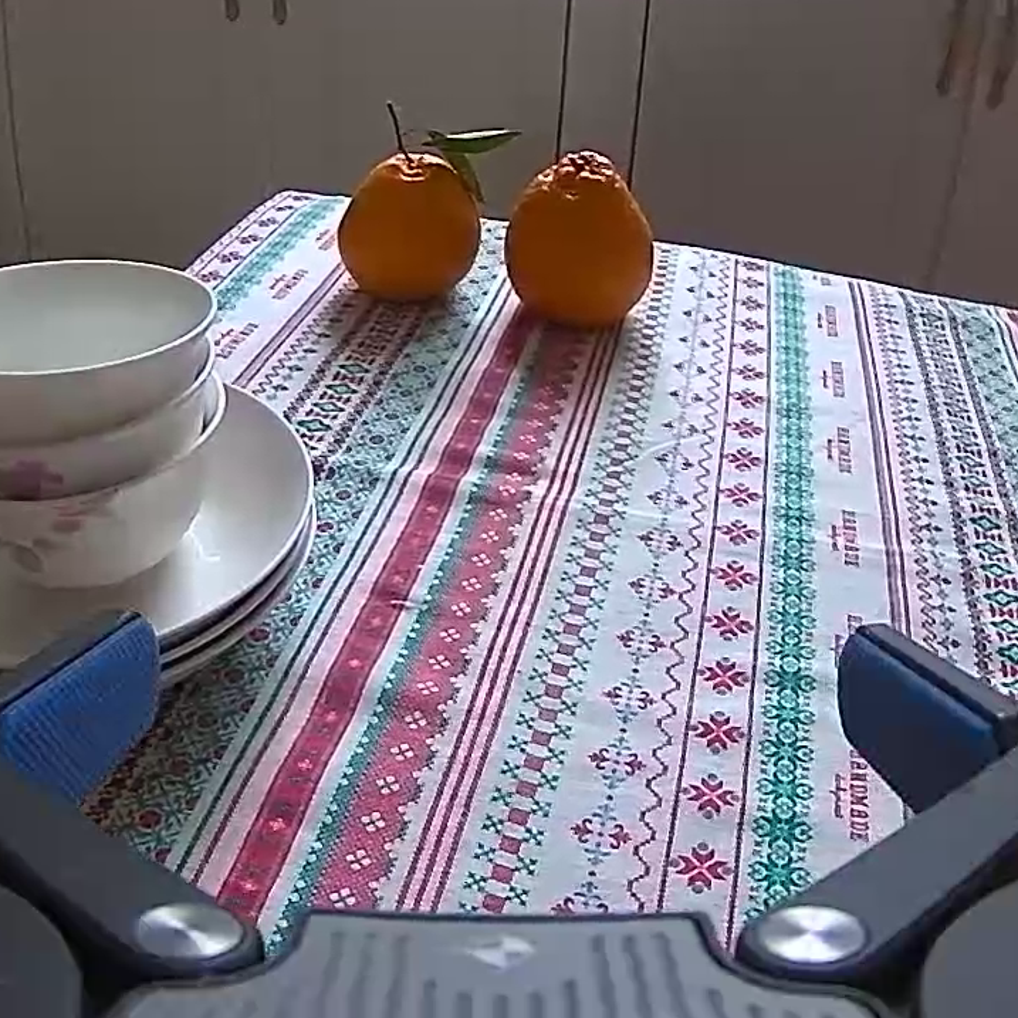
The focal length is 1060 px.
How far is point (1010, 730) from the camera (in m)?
0.092
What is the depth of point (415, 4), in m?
1.157
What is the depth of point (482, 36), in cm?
116.3
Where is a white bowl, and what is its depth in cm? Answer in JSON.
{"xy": [115, 456], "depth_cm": 30.4}
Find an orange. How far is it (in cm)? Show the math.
Location: (581, 250)
Opposite edges: (535, 178), (620, 319)
Apparent size = sqrt((620 - 535)^2 + (319 - 178)^2) = 165 px
Real size ≈ 8.8 cm
Depth = focal length * real size / apparent size = 1060 * 8.8 / 165 = 56.5 cm
